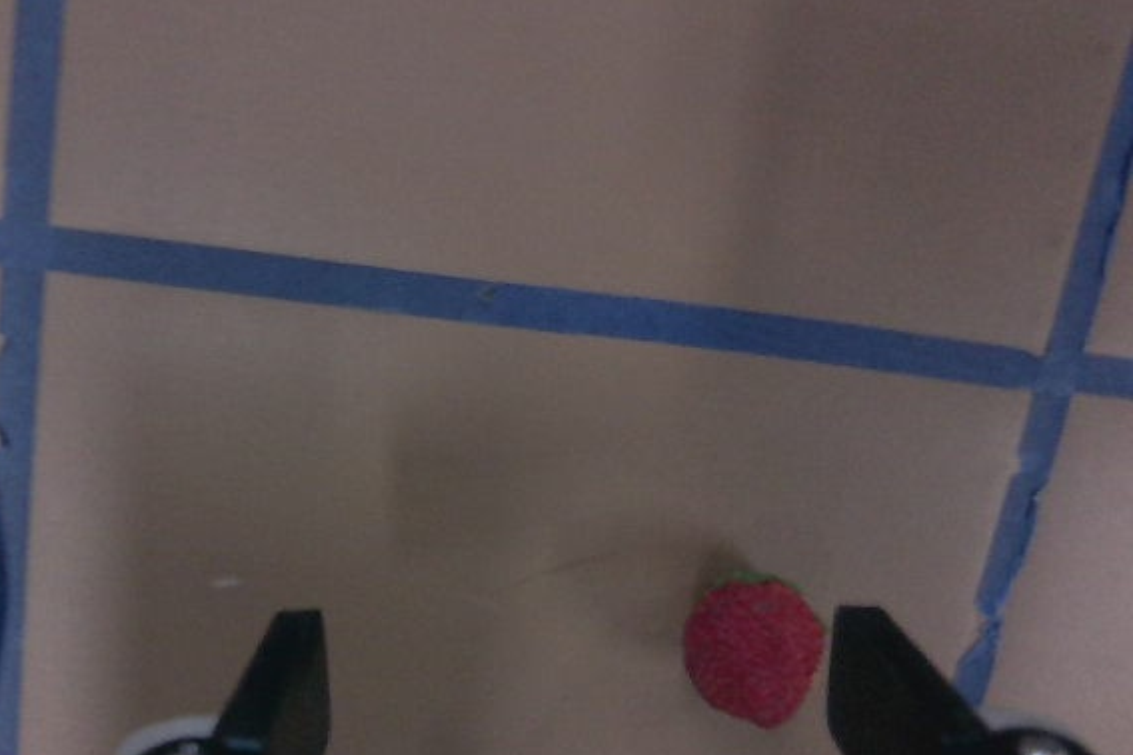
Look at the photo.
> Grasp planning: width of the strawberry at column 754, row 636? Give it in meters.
0.028m.
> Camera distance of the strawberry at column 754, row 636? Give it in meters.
0.200m.
